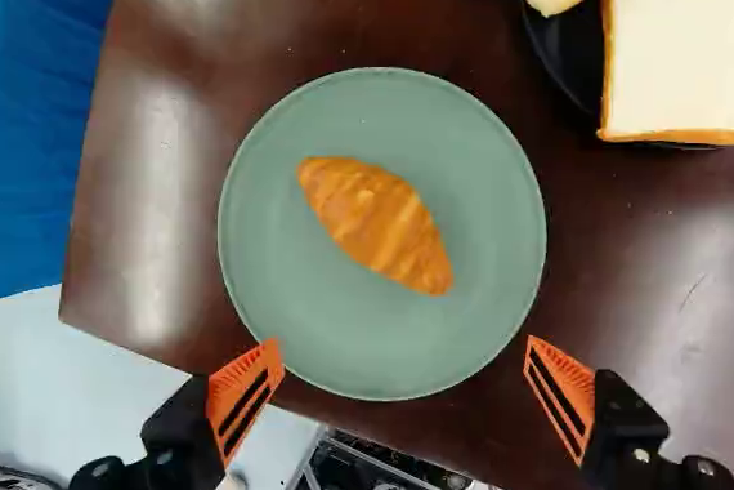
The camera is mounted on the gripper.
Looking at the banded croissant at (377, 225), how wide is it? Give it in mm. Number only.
65
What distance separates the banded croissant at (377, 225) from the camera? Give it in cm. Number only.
21.0
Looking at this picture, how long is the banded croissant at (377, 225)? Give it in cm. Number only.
12.4
